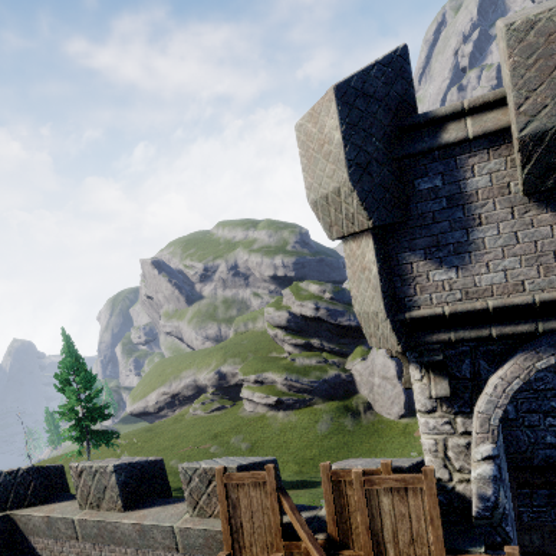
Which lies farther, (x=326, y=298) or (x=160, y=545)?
(x=326, y=298)

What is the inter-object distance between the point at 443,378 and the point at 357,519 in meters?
2.53

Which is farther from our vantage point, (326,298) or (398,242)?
(326,298)

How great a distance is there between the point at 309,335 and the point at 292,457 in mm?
20848

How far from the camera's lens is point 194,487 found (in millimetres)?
8334

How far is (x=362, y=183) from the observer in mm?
5959

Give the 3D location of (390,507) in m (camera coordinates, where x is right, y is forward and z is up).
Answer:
(1.63, 6.32, -3.35)

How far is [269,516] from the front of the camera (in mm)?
7195

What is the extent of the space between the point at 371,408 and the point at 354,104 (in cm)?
5531

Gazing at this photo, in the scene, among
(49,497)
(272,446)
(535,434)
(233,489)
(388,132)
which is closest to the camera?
(388,132)

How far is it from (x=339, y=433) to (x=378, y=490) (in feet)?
156

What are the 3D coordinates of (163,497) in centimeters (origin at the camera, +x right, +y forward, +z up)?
(-261, 1018, -505)

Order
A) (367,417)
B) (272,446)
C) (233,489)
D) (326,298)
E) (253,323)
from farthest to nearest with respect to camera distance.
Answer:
(253,323) > (326,298) > (367,417) > (272,446) > (233,489)

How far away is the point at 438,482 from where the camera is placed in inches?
265

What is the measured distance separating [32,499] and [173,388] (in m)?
62.8

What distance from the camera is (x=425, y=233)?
6.08 meters

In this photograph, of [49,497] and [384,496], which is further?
[49,497]

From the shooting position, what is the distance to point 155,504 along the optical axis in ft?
30.4

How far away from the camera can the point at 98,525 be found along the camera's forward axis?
30.0 feet

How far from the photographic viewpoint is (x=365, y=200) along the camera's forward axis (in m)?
5.96

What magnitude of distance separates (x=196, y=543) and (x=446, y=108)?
8133 mm

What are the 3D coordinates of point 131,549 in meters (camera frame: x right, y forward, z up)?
(-2.91, 8.80, -5.43)

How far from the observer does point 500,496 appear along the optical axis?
6.10m
